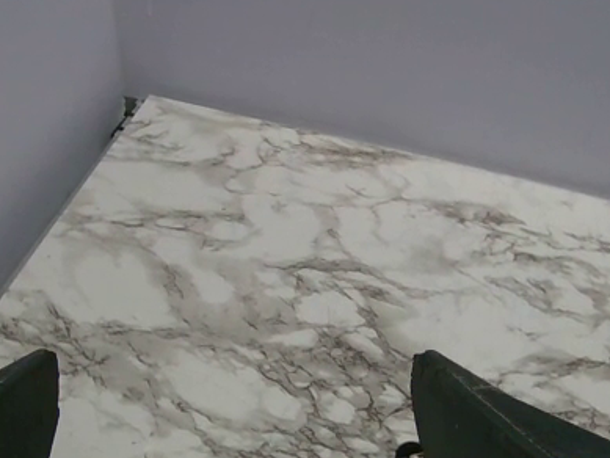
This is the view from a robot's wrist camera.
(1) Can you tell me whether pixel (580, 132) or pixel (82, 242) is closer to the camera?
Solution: Pixel (82, 242)
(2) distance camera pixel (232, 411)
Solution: 0.444 meters
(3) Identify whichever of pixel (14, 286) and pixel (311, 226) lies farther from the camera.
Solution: Pixel (311, 226)
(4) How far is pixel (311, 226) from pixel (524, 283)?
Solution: 0.205 meters
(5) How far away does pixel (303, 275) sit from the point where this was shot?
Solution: 0.553 meters
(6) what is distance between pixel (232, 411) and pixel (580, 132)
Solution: 0.466 meters
